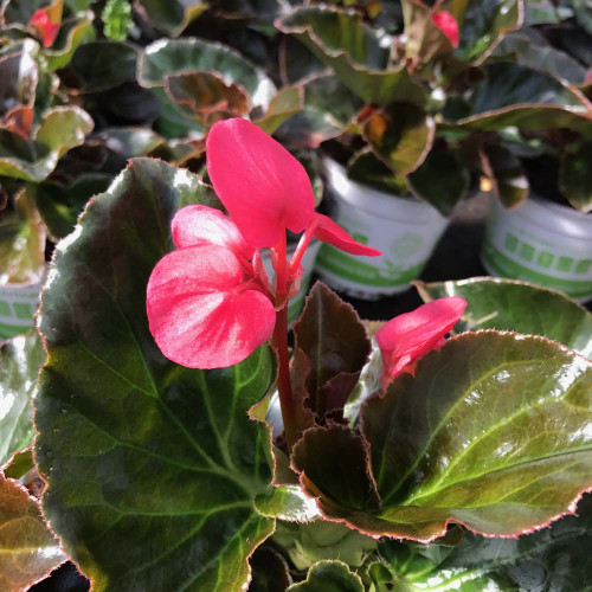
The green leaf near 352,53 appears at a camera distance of 60.8 centimeters.
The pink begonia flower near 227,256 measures 4.5 centimeters across.
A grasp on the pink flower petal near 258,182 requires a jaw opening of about 1.8 centimeters.
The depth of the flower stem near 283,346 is 25.8 centimeters.
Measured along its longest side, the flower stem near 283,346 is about 5.2 centimeters.
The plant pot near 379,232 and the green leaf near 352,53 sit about 10.6 centimeters from each other.
